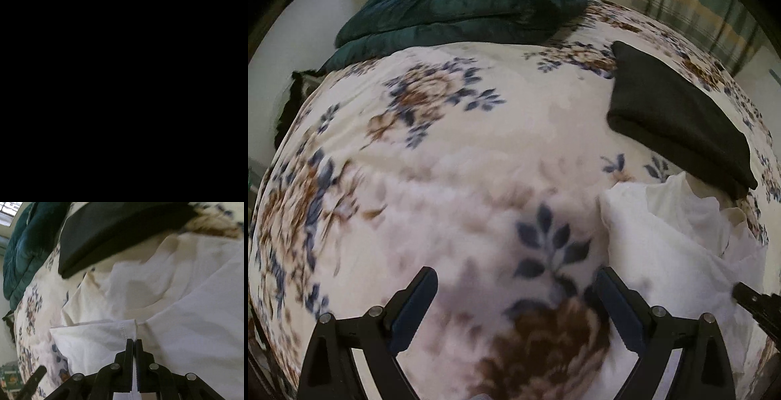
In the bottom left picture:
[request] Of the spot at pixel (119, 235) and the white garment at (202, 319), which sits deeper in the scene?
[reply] the spot at pixel (119, 235)
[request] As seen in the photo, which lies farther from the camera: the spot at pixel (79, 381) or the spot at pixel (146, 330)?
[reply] the spot at pixel (146, 330)
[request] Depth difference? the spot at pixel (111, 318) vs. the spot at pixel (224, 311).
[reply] approximately 2.8 inches
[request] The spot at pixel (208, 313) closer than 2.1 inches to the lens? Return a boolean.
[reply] false
